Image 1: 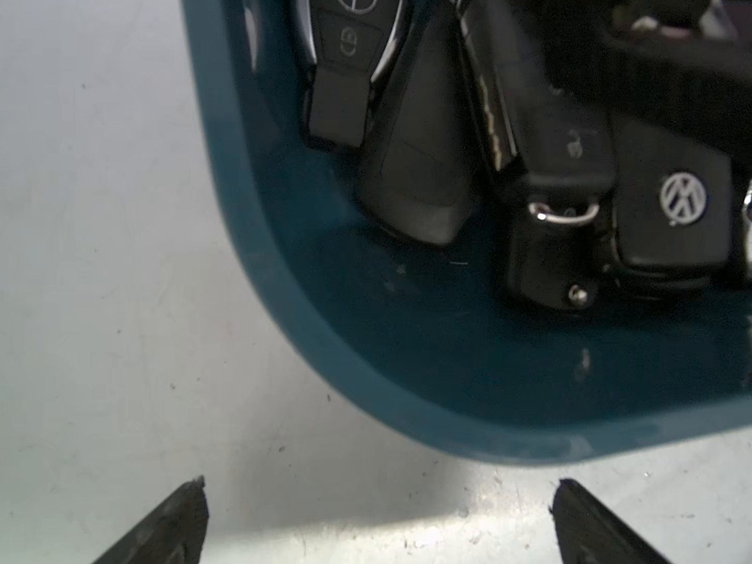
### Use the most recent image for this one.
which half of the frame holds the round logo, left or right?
right

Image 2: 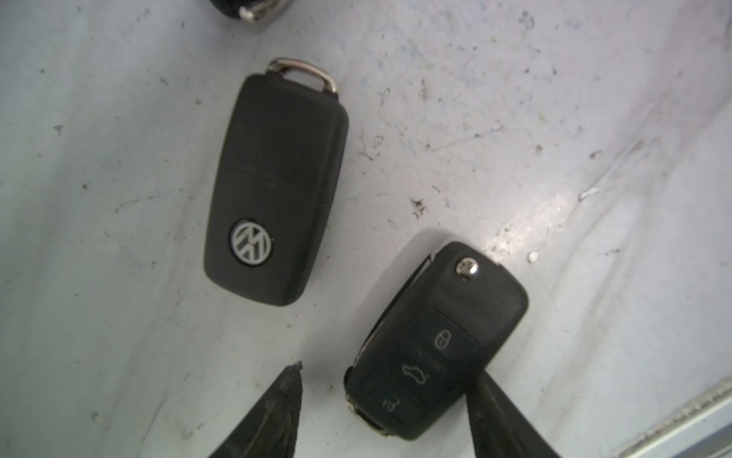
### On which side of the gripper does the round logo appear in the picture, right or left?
left

